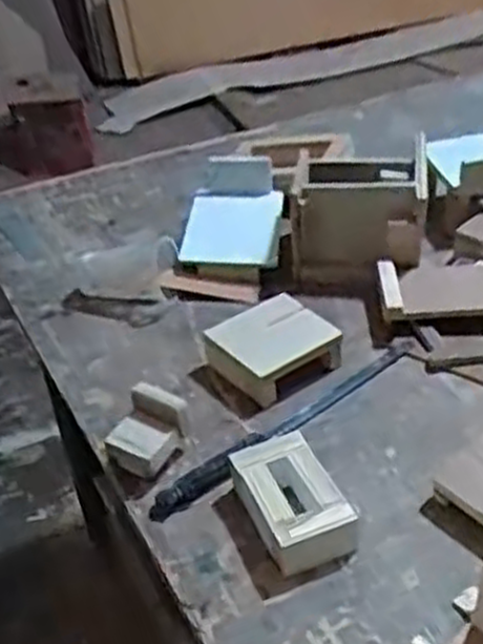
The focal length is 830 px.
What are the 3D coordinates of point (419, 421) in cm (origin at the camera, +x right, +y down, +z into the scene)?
(16.0, 8.9, 73.3)

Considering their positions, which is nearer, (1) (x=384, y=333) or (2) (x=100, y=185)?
(1) (x=384, y=333)

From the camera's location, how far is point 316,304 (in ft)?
3.006

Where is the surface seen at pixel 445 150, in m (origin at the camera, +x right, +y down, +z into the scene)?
(0.237, -0.195, 0.979)

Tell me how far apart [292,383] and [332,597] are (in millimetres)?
250

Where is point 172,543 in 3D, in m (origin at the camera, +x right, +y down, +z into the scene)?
(-0.055, 0.176, 0.649)

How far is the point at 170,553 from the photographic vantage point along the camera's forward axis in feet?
2.109

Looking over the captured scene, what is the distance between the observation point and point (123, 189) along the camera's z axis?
1.153 m

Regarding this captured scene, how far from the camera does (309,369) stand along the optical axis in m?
0.801

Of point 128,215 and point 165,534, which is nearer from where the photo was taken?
point 165,534

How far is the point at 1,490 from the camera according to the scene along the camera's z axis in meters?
1.949

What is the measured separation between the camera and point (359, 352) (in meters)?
0.827

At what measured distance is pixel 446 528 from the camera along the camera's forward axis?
63.9cm

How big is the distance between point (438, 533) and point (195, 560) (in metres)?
0.193

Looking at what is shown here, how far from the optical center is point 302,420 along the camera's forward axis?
0.751 meters

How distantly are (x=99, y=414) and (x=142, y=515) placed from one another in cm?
13.6

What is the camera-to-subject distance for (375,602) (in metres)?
0.592

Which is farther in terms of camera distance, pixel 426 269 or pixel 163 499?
pixel 426 269

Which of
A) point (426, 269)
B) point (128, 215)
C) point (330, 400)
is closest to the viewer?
point (330, 400)

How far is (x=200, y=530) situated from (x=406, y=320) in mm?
314

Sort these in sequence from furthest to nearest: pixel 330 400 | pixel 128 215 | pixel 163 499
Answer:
1. pixel 128 215
2. pixel 330 400
3. pixel 163 499

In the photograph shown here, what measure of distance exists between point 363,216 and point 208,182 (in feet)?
0.792

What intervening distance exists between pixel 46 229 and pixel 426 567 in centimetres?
69.3
